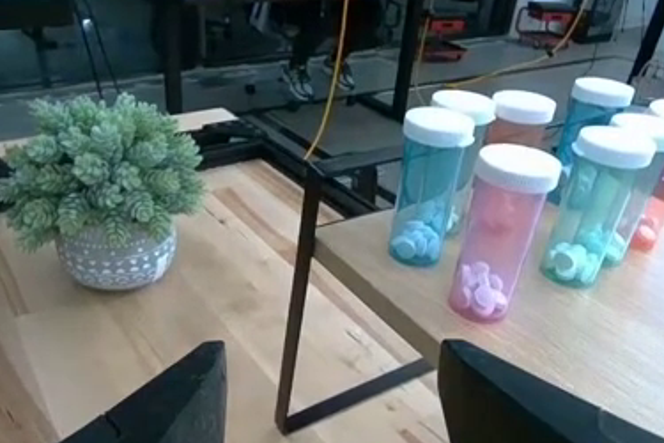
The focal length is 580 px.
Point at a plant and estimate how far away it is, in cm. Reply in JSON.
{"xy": [105, 172], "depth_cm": 38.6}
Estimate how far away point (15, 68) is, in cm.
334.1
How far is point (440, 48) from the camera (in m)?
4.160
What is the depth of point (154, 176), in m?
0.410
